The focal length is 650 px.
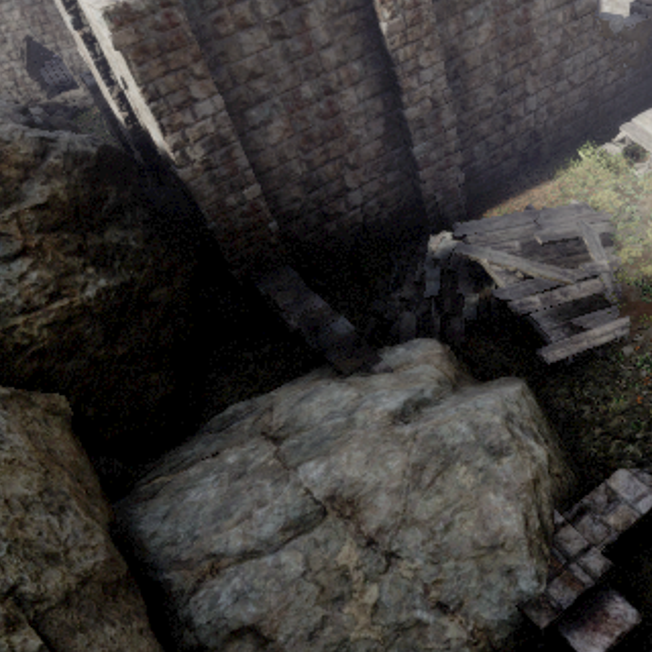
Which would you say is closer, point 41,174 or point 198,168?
point 41,174

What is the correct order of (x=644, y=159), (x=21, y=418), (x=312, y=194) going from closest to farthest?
(x=21, y=418), (x=312, y=194), (x=644, y=159)

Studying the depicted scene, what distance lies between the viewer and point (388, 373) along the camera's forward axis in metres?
11.6

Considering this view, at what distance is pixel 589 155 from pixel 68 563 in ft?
48.2

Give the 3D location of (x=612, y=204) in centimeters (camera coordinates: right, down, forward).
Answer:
(721, -306, 1523)

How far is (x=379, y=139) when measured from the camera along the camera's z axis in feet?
50.1

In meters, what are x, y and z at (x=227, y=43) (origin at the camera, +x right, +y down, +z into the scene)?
(-1.76, -5.37, 12.74)

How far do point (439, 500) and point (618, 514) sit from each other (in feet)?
8.12

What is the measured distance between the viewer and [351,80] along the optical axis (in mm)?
14185

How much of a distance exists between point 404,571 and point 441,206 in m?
10.3

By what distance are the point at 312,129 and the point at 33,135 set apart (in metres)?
5.21

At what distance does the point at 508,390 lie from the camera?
10.0 meters

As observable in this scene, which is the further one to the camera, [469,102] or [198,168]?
[469,102]

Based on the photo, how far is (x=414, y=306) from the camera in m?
14.3

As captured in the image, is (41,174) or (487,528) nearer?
(487,528)

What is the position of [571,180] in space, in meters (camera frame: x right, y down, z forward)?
(6.66, -3.96, 16.56)

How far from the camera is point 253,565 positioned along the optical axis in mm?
9322

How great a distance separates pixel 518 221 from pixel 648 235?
9.95 feet

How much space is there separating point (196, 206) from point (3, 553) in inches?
305

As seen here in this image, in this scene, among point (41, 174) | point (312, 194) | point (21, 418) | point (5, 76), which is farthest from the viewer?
point (5, 76)

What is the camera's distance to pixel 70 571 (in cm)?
872

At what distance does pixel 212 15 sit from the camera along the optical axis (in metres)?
12.4

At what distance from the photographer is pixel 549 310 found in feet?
40.1
